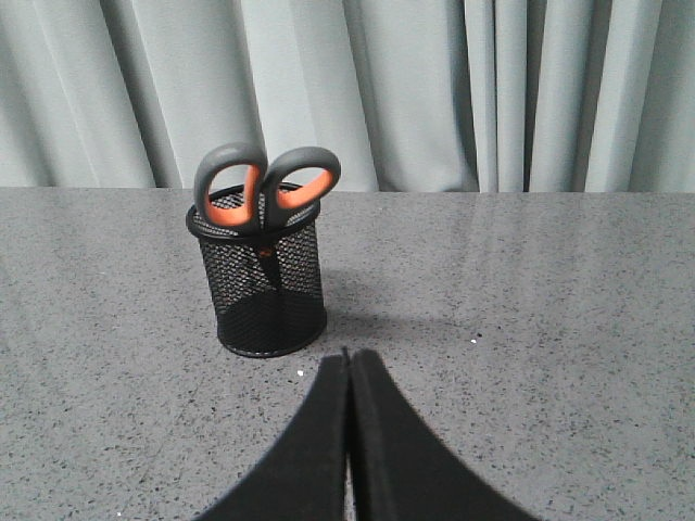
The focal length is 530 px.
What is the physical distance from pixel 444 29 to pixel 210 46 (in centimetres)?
25.8

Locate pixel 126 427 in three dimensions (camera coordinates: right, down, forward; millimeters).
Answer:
(-132, 105, 315)

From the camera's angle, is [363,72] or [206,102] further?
[206,102]

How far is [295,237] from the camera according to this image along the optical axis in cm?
33.9

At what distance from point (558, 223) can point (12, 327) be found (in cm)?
48.3

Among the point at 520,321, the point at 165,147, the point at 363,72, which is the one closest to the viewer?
the point at 520,321

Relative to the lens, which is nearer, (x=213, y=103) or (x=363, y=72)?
(x=363, y=72)

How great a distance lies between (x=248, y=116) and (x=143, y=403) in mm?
400

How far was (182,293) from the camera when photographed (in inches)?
17.19

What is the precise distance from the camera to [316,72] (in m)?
0.568

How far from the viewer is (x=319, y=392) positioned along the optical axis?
0.307ft

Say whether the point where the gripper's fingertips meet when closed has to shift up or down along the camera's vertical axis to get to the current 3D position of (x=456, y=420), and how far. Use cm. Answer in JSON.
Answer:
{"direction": "down", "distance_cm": 6.8}

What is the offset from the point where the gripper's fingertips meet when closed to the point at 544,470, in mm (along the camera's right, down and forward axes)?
(100, 84, 162)

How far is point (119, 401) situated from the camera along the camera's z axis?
334 mm

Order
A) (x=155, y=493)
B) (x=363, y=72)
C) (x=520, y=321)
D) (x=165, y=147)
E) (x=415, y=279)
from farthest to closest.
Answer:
(x=165, y=147), (x=363, y=72), (x=415, y=279), (x=520, y=321), (x=155, y=493)

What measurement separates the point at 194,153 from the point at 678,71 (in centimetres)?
53.7

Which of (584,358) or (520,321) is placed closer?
(584,358)

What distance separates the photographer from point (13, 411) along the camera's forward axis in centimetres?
32.7

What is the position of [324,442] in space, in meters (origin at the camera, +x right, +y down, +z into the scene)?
(-0.004, 0.028, 0.078)

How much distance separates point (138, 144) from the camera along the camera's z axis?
2.220 ft

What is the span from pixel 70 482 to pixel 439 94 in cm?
47.9

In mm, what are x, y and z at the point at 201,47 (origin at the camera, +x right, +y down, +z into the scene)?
(-167, -225, 596)

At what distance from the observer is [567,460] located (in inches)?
11.19

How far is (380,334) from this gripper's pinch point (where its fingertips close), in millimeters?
270

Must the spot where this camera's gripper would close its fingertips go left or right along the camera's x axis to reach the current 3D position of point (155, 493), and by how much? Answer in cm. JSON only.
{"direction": "left", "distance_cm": 10.1}

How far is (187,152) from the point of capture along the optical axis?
670 millimetres

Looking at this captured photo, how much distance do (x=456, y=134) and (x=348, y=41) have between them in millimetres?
154
